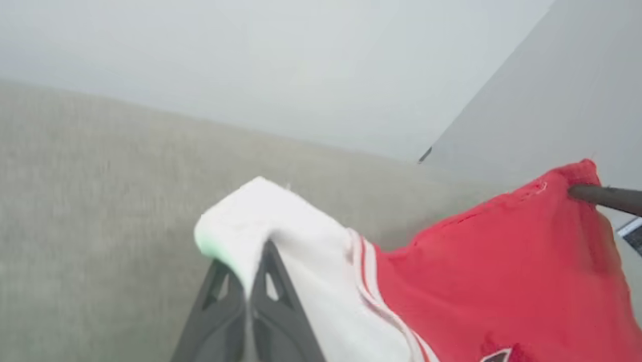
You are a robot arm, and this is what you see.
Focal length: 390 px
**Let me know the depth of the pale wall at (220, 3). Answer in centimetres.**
47.4 centimetres

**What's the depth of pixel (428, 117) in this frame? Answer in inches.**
28.5 inches

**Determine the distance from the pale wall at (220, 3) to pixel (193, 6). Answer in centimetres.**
3.3 centimetres

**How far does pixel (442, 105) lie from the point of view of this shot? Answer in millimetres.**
716 millimetres

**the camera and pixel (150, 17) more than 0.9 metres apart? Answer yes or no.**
no

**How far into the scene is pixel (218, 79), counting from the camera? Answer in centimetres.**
53.9 centimetres

